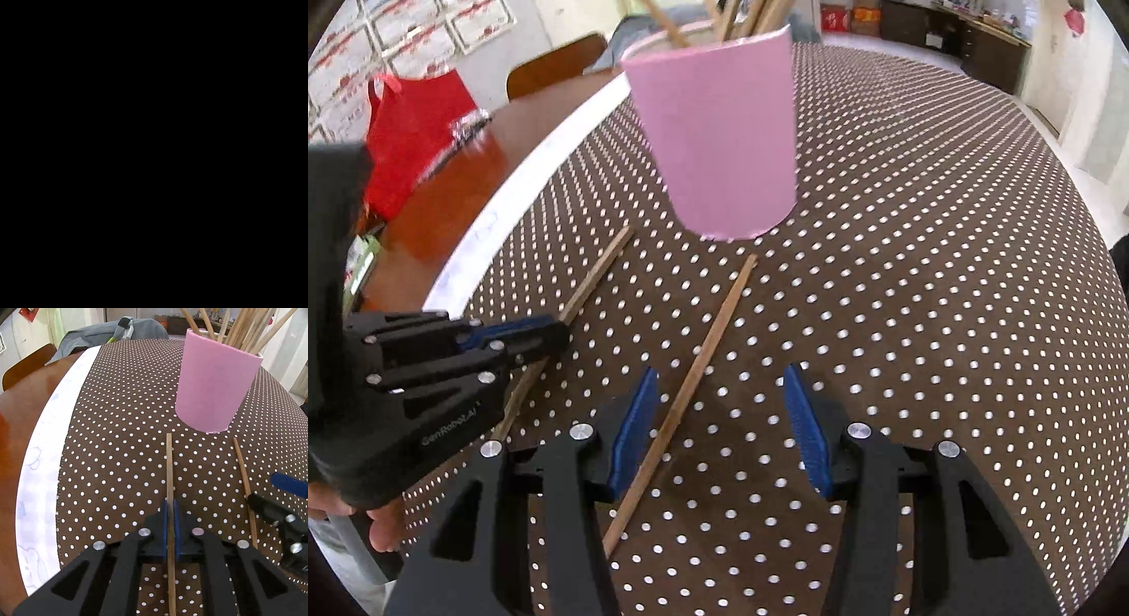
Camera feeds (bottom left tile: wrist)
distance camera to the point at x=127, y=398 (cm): 17.5
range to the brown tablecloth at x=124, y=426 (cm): 15.2
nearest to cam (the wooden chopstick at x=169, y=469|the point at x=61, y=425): wooden chopstick at x=169, y=469
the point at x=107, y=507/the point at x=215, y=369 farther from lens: point at x=107, y=507
